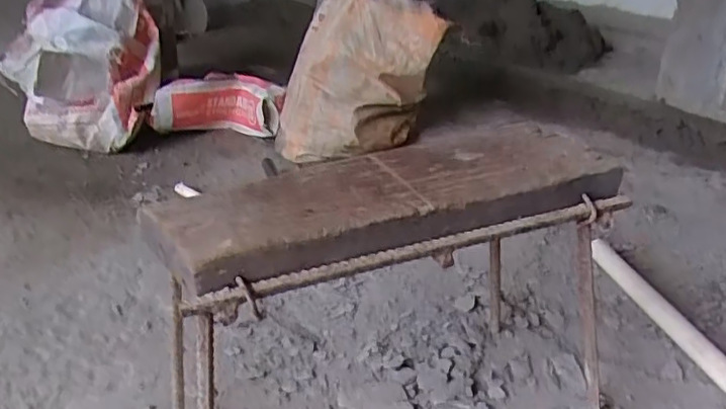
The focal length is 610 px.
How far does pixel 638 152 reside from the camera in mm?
1405

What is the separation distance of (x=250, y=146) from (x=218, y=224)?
1.00 m

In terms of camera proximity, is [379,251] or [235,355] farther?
[235,355]

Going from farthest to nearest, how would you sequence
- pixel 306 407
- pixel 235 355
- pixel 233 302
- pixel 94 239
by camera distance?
pixel 94 239 → pixel 235 355 → pixel 306 407 → pixel 233 302

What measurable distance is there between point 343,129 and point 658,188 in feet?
2.21

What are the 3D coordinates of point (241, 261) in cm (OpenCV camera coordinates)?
(-8.7, 4.1, 43.8)

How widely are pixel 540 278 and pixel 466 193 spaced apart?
1.643ft

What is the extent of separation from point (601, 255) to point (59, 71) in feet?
3.73

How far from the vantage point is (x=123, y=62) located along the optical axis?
1.36m

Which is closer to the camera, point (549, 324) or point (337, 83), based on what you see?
point (549, 324)

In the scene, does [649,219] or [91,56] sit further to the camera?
[91,56]

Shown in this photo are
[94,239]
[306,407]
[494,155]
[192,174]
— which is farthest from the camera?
[192,174]

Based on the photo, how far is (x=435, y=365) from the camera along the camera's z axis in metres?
0.76

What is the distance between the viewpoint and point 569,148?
0.59 m

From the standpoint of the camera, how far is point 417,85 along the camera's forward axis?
1.34 metres

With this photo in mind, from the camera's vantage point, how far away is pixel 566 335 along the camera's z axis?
2.721ft

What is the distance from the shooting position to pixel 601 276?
2.984 ft

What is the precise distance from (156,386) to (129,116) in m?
0.77

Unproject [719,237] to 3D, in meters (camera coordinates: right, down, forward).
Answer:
(0.613, 0.057, 1.056)

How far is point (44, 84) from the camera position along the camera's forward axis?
51.50 inches

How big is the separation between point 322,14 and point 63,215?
0.66m

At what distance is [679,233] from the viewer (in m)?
1.09

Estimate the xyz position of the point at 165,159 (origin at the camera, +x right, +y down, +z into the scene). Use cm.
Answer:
(-43.7, -10.0, 135.8)
